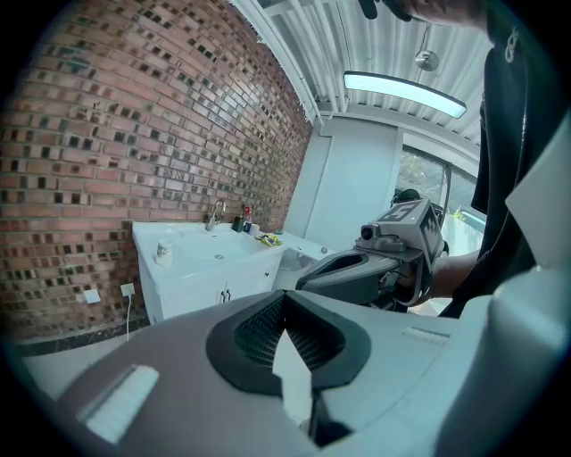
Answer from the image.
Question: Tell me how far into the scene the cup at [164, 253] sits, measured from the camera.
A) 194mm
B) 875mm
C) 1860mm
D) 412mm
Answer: D) 412mm

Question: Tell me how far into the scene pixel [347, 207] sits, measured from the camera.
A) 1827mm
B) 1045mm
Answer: A) 1827mm

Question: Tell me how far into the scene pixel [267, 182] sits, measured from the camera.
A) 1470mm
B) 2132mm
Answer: A) 1470mm

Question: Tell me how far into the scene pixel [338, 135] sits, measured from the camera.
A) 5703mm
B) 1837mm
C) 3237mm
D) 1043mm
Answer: B) 1837mm

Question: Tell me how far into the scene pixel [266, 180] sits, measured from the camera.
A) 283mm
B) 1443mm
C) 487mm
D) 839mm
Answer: B) 1443mm

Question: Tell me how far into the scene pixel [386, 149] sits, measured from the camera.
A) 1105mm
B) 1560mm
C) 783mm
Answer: B) 1560mm

